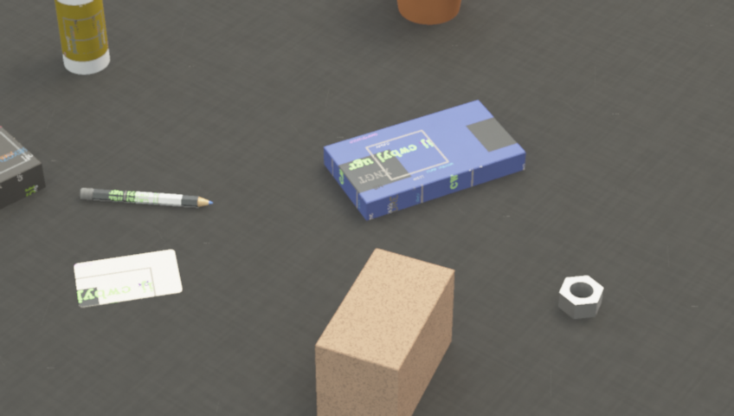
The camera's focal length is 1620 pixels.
<question>Is the distance from the camera to the box near (385,338) greater than the distance to the spot at pixel (319,49)? Reply YES or NO.</question>
<answer>NO.</answer>
<question>How far into the scene is the pencil near (143,198), counting from the camera?</question>
<answer>1.44 meters.</answer>
<question>Give me the range from the camera to the nut near (579,304).</question>
<answer>1.32 meters.</answer>
<question>Is the card near (127,278) nearer than 2 meters to the camera or not? Reply YES or NO.</question>
<answer>YES.</answer>
<question>How far back from the lens is the spot at pixel (631,368)?</question>
<answer>1.29 meters.</answer>
<question>distance from camera to the spot at pixel (174,227)?</question>
<answer>1.42 meters.</answer>
<question>Between the spot at pixel (408,16) and the spot at pixel (574,373), what's closest to the camera?</question>
<answer>The spot at pixel (574,373).</answer>
<question>From this vantage point, how far off is the spot at pixel (3,410)?</question>
<answer>1.26 meters.</answer>
